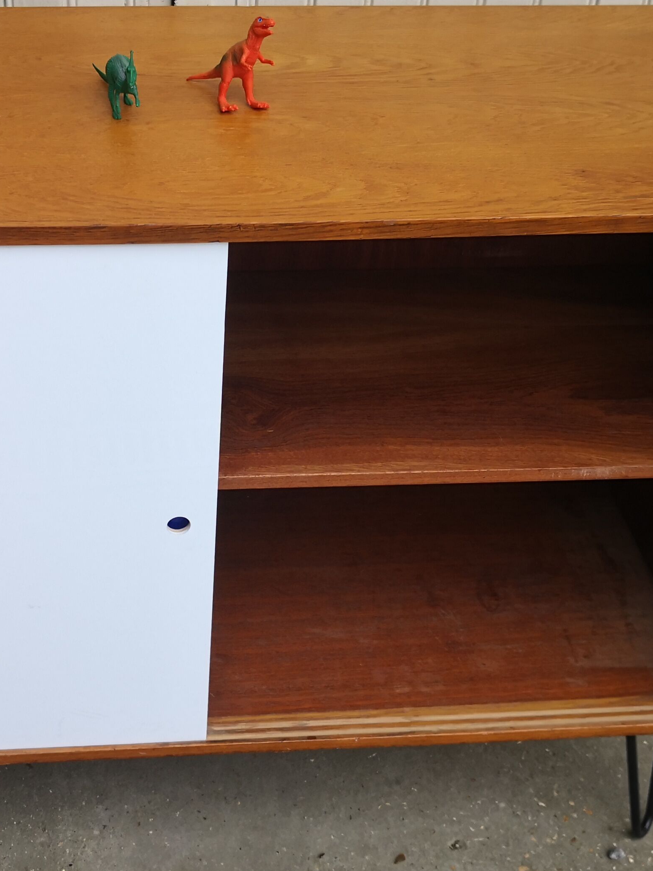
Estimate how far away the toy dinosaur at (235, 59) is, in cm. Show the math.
Endpoints: (259, 16), (259, 110)
True span: about 8.1 cm
Span in pixels = 110 - 16 = 94 px
Focal length: about 1300 px
Distance = focal length * true span / span in pixels = 1300 * 8.1 / 94 = 112.0 cm
